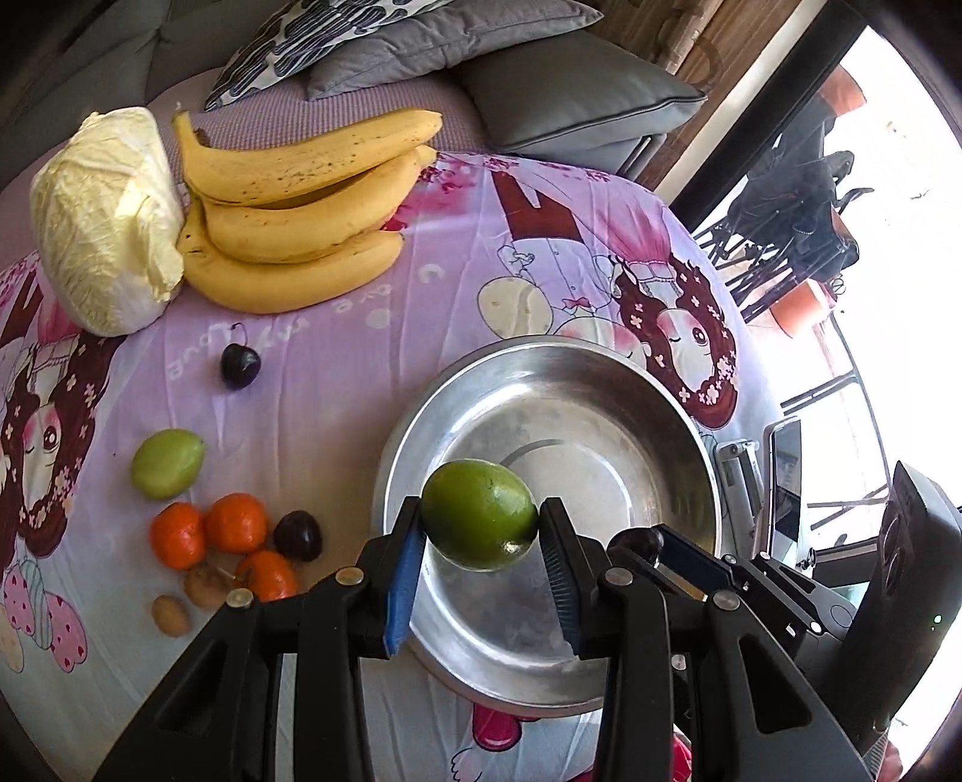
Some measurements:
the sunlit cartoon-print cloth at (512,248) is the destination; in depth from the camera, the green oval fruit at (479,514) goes farther
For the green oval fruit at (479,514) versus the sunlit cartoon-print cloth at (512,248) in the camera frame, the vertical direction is down.
